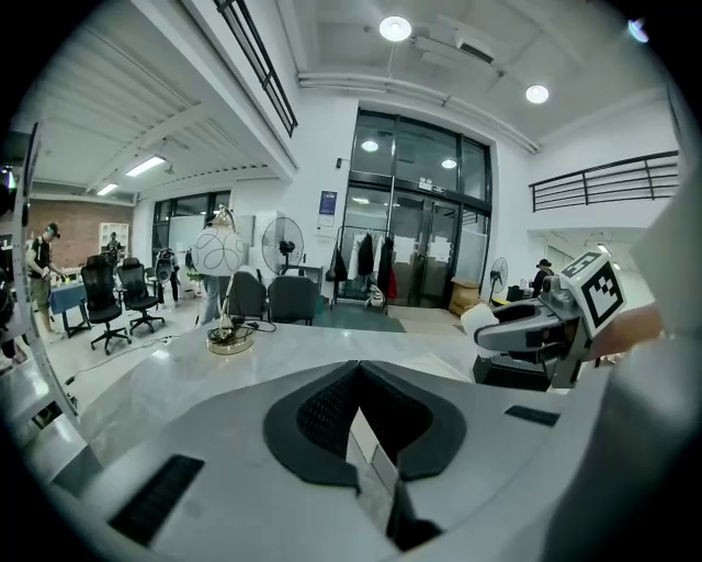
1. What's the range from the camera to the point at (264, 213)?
252.3 centimetres
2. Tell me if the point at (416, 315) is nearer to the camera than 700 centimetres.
yep
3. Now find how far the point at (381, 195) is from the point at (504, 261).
299.7 centimetres
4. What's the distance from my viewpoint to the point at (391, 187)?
305.4 centimetres
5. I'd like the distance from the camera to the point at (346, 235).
315.1 centimetres
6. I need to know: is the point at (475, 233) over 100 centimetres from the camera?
yep
